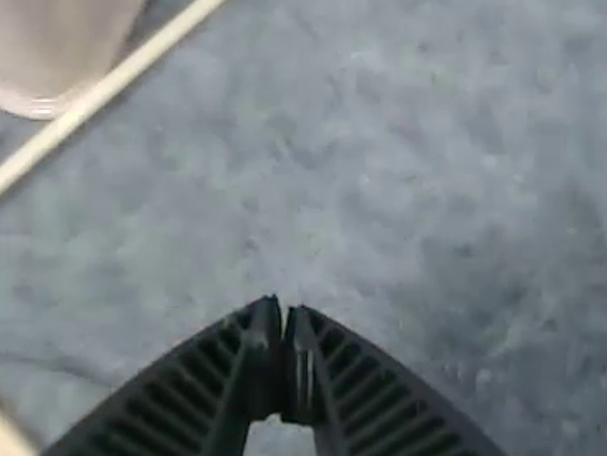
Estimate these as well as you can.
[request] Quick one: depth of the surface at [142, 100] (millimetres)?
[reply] Roughly 255 millimetres
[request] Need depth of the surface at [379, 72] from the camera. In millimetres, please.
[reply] Roughly 258 millimetres
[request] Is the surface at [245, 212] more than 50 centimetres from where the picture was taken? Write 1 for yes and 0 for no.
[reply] 0
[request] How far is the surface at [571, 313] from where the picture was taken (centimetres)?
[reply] Roughly 22.5 centimetres
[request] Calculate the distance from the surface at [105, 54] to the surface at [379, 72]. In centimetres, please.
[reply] Roughly 9.3 centimetres
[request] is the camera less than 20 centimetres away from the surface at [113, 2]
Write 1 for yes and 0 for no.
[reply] 0
